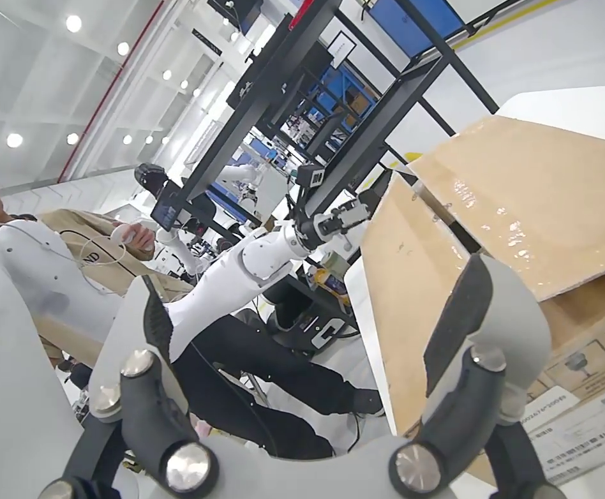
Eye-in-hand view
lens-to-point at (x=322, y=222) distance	54.5 cm
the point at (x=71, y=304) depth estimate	51.4 cm
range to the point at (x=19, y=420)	31.5 cm
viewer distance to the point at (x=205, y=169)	83.7 cm
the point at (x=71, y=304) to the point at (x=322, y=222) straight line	43.1 cm
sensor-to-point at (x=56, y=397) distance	36.2 cm
